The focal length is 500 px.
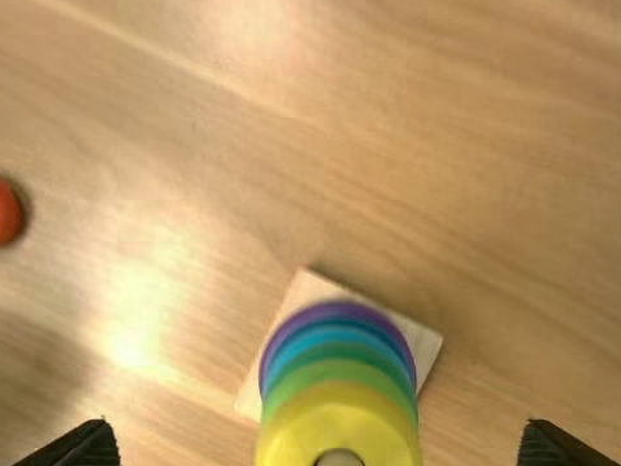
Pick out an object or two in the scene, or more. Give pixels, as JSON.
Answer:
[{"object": "yellow ring", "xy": [285, 455]}]

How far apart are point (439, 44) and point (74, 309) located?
0.826ft

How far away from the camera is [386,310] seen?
256 mm

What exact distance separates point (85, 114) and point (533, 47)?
250 mm

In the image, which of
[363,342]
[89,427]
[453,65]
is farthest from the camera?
[453,65]

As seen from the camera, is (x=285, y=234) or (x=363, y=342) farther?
(x=285, y=234)

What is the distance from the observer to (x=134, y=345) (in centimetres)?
28.2

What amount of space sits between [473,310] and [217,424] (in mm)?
157

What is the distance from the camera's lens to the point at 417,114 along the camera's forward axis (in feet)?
0.908

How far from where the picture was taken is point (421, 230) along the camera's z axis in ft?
0.904

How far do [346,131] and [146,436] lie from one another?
0.679 ft

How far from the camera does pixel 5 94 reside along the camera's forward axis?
28.9cm

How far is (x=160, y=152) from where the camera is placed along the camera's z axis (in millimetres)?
284

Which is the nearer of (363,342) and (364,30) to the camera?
(363,342)

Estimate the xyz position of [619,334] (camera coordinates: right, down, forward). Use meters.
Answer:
(0.170, 0.056, 0.269)

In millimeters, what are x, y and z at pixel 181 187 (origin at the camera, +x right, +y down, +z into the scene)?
(-72, -25, 283)

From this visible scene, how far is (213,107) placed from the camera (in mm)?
283

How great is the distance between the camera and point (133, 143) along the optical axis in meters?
0.284
